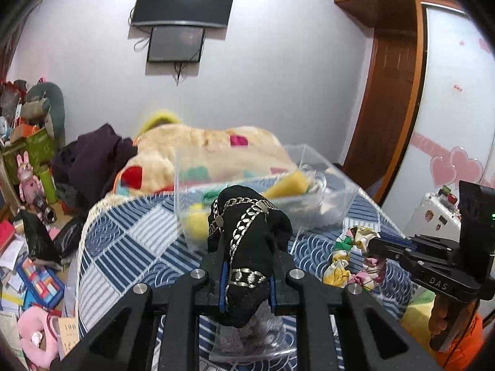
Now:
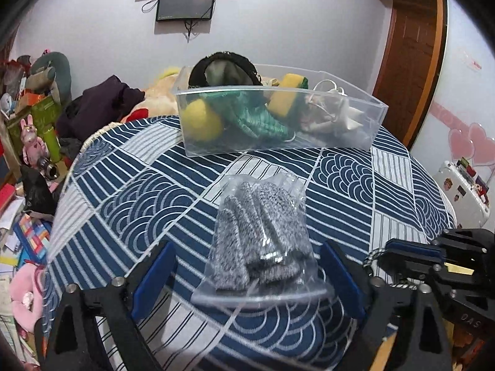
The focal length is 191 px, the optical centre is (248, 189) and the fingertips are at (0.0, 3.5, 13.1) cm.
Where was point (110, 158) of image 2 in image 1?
[121, 243]
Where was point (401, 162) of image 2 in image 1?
[370, 229]
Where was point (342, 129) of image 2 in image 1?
[316, 214]
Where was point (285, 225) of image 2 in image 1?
[264, 315]
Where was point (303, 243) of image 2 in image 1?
[276, 324]
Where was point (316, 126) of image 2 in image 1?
[294, 211]
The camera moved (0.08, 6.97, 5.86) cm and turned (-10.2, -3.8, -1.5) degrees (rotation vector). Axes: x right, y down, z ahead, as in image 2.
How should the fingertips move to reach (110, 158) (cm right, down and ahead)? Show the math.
In image 1: (121, 243)
Lens distortion: too large to triangulate
Depth ≈ 18.9 cm
Right of the camera ≈ -17.0 cm
Down from the camera ≈ -3.9 cm
Offset = (right, down, depth) - fingertips = (-17.0, -3.9, 18.9) - (0.0, 3.5, 13.1) = (-17.0, -7.4, 5.8) cm
Is that point where the fingertips would close? no
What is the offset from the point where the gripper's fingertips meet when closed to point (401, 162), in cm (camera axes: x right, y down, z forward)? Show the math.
In image 1: (370, 229)
Lens distortion: too large to triangulate
Depth ≈ 22.6 cm
Right of the camera ≈ 23.9 cm
Down from the camera ≈ -4.3 cm
Offset = (right, down, depth) - fingertips = (23.9, -4.3, 22.6) - (0.0, 3.5, 13.1) = (23.9, -7.8, 9.5) cm
Is that point where the fingertips would close? no
